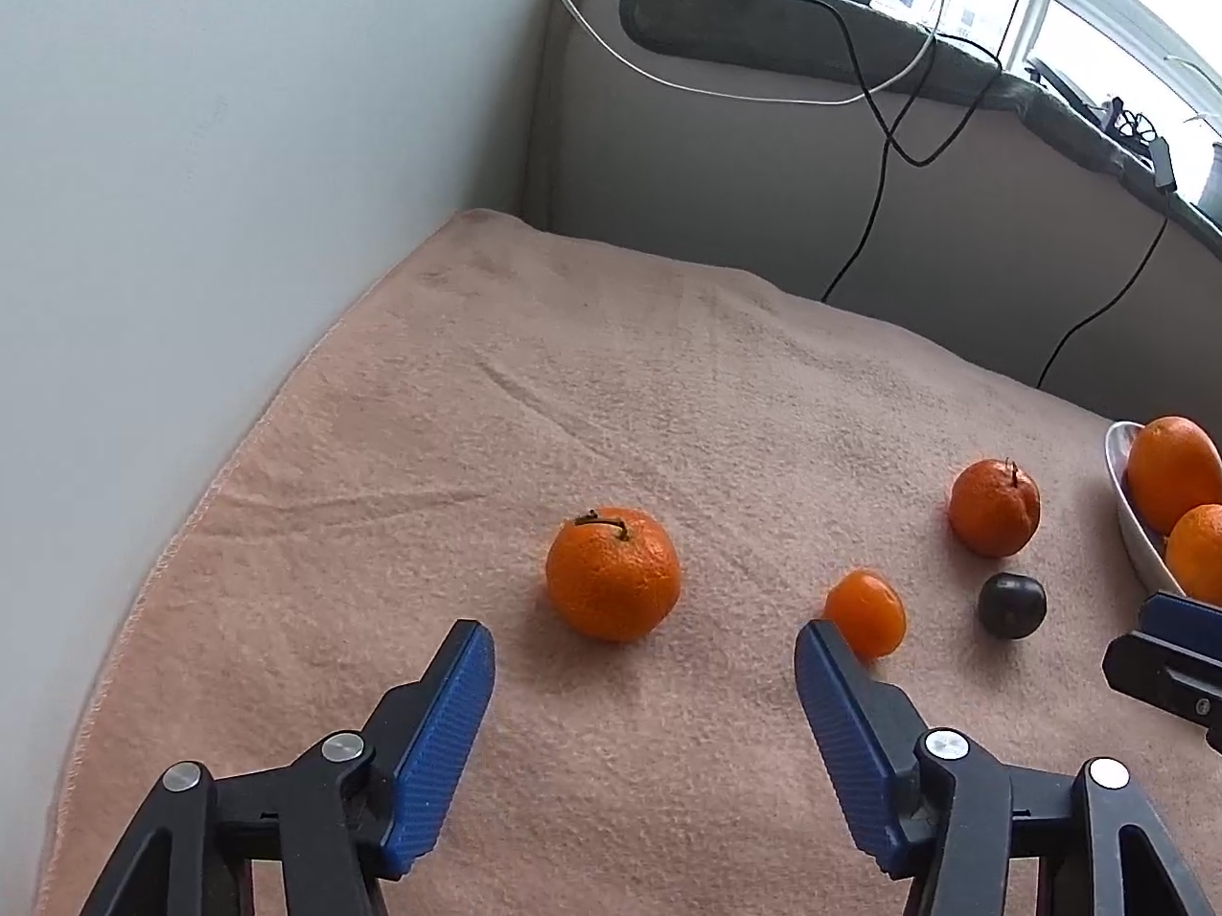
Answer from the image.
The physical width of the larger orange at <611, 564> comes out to 1.4 inches.
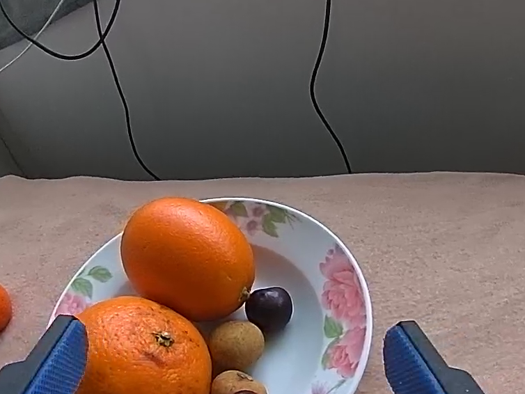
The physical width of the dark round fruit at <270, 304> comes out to 1.0 inches.
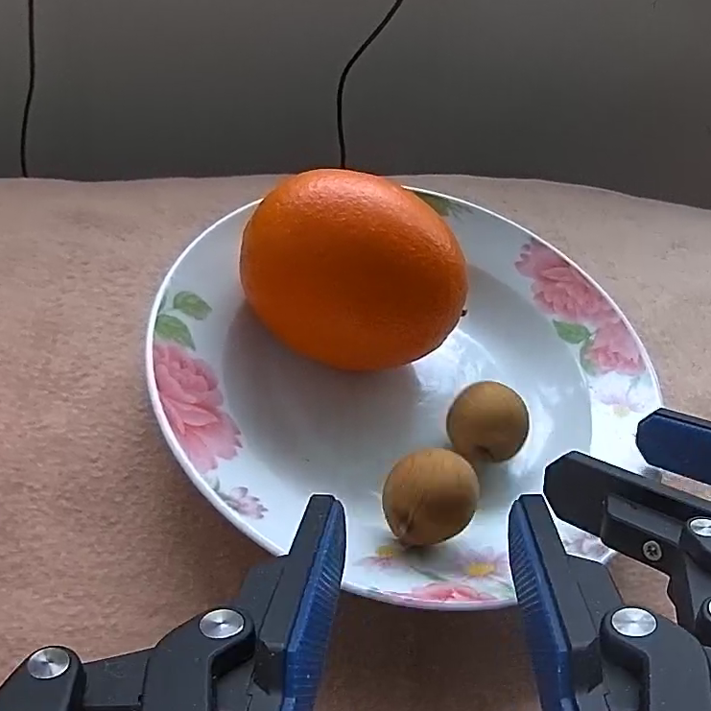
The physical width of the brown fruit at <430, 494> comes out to 1.0 inches.
